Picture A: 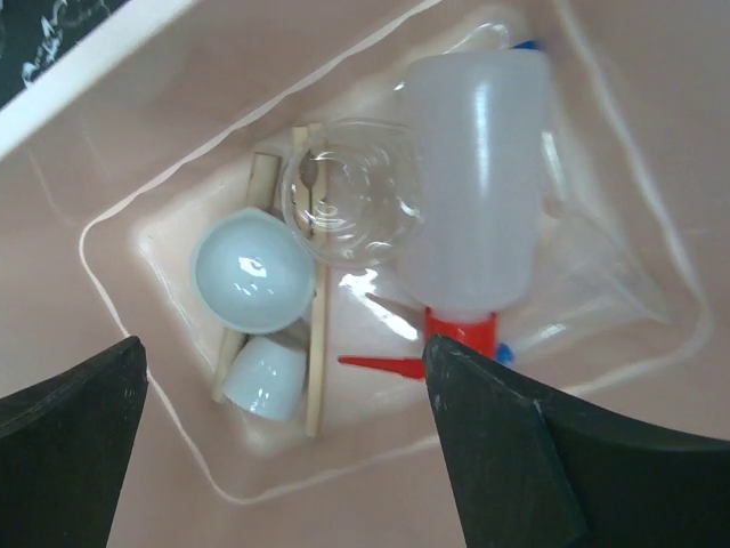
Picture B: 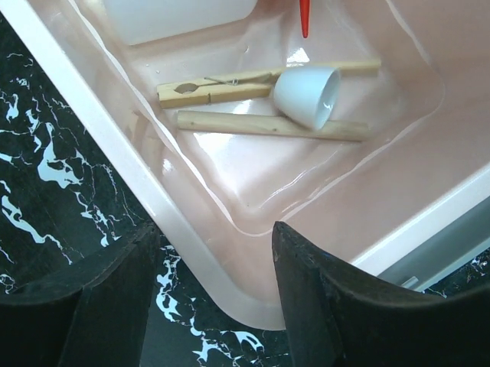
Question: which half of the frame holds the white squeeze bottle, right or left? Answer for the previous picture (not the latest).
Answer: Right.

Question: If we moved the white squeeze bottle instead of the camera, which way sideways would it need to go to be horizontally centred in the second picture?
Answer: Right.

